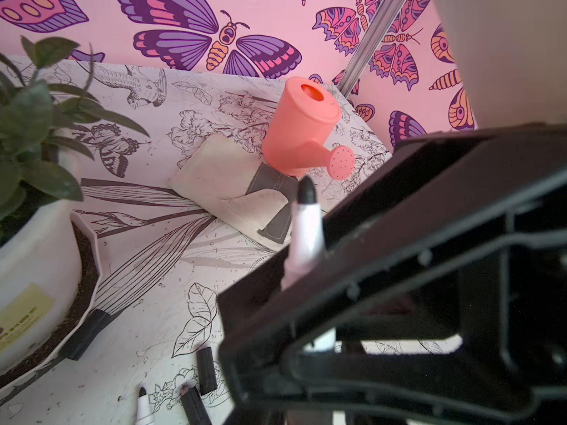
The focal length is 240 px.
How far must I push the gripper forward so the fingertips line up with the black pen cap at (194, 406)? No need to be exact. 0.05 meters.
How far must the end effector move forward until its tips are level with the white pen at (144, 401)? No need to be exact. 0.05 meters.
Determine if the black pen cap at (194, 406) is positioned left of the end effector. Yes.
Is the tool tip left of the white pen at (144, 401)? No.
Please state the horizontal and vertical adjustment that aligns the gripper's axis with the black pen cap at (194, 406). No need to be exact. 0.10 meters to the left and 0.14 meters down.
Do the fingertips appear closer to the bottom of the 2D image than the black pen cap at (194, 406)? No.
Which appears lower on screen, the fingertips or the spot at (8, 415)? The spot at (8, 415).
